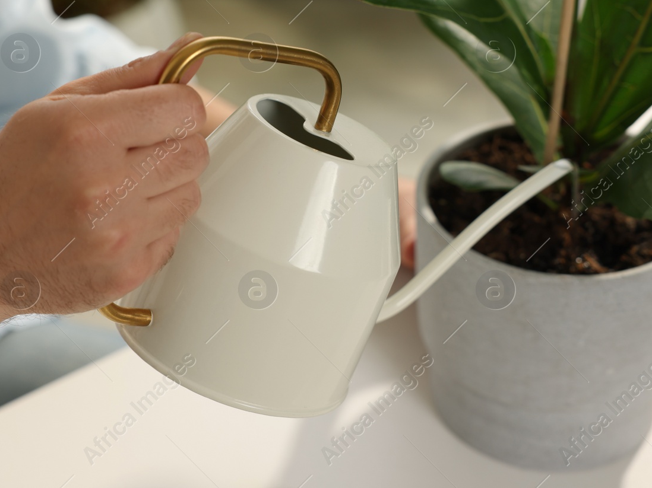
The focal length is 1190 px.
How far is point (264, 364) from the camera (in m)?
0.65
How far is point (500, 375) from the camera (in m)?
0.80
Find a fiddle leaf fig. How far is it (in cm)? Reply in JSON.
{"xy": [499, 65], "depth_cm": 84.1}
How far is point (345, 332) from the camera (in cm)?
66.4
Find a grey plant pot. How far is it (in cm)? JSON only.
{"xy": [548, 345], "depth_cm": 76.5}
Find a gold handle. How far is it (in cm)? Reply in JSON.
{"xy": [239, 51], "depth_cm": 64.6}
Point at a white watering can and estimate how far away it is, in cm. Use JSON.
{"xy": [287, 250], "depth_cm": 63.7}
